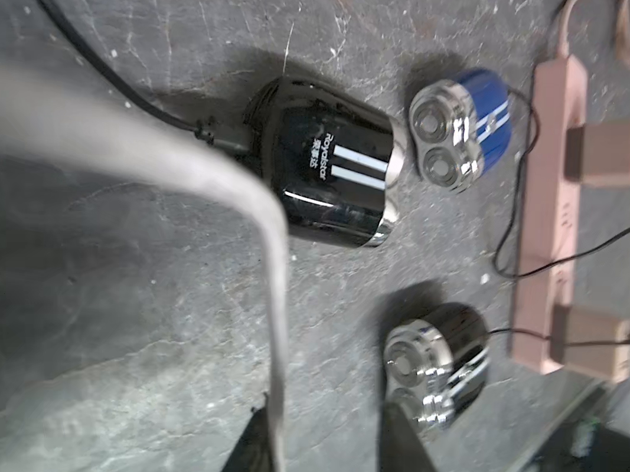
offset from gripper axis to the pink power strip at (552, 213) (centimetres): 17.2 to the right / 5.0 down
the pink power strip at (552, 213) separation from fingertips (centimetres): 27.1
